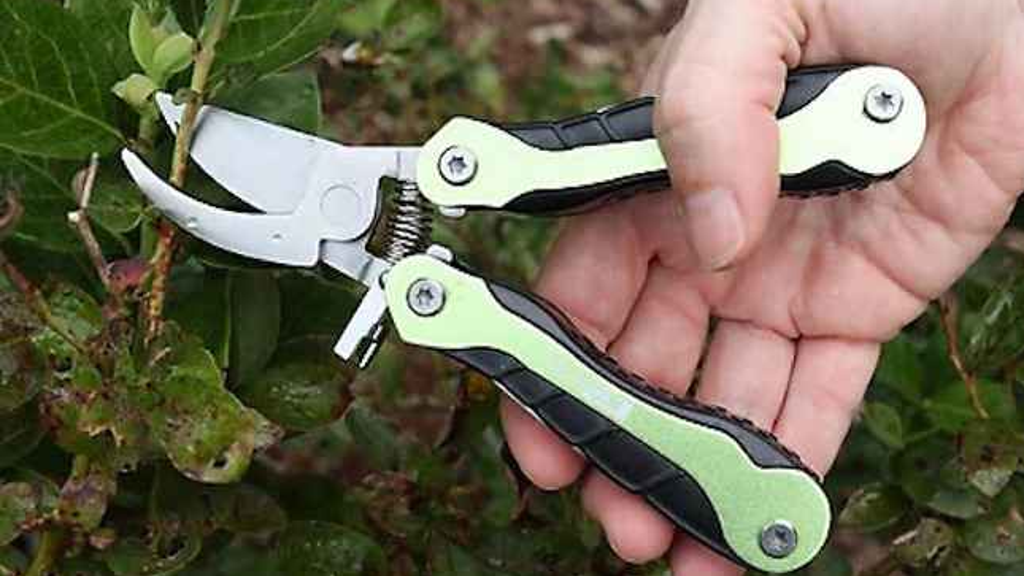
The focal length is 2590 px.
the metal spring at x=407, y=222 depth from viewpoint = 536 millimeters.
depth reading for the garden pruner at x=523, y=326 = 522 millimeters.
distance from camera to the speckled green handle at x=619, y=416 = 519 millimeters.
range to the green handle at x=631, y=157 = 520 millimeters.
